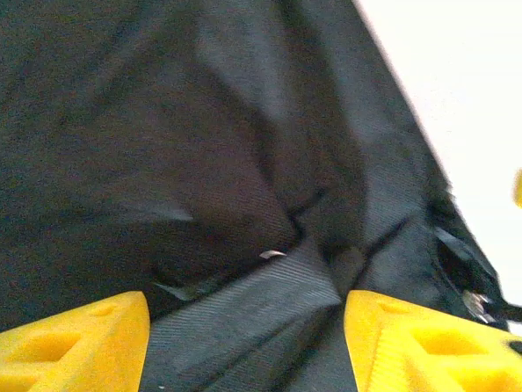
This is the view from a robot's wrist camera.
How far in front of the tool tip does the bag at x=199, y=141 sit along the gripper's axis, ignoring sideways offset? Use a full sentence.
Along the tool axis, the bag at x=199, y=141 sits beyond the tool tip by 5.5 centimeters.

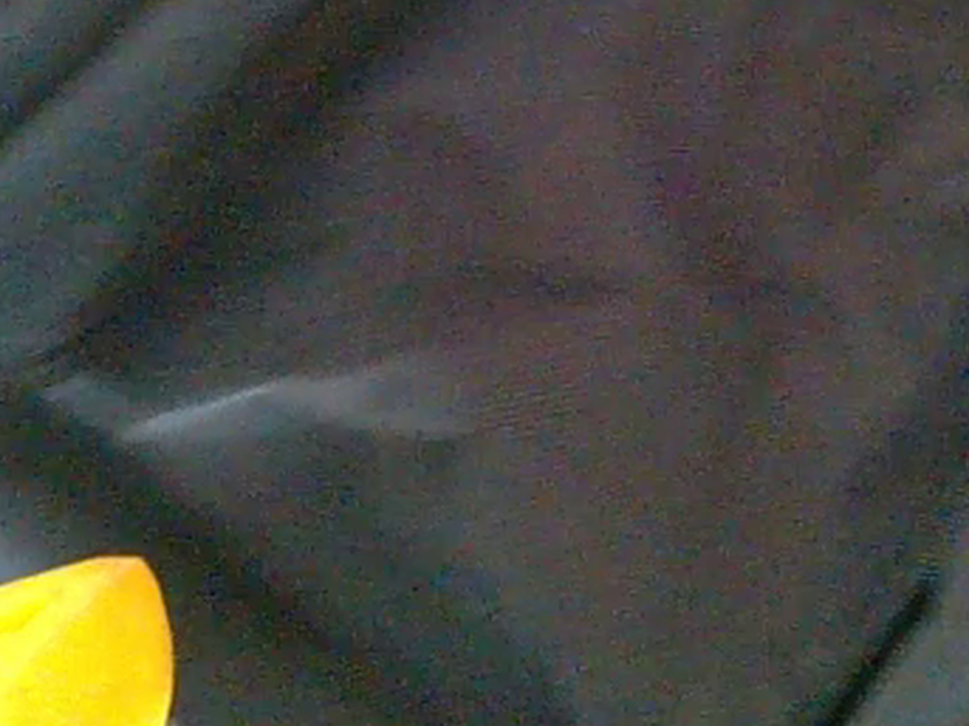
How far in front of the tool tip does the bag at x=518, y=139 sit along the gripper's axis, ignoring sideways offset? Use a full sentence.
Along the tool axis, the bag at x=518, y=139 sits beyond the tool tip by 10.5 centimeters.

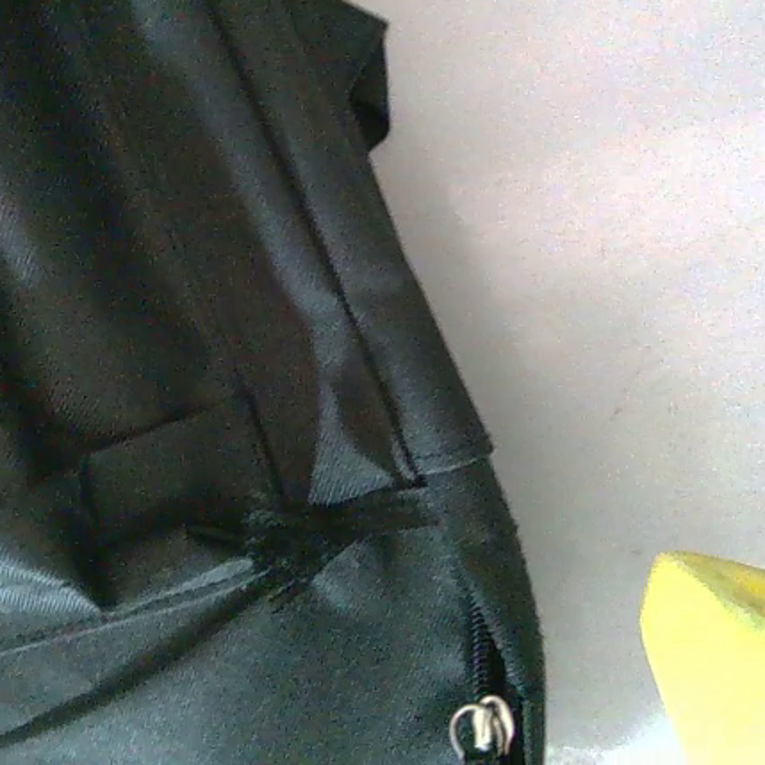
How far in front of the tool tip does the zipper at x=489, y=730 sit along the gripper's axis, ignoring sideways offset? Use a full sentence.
Along the tool axis, the zipper at x=489, y=730 sits beyond the tool tip by 3.5 centimeters.

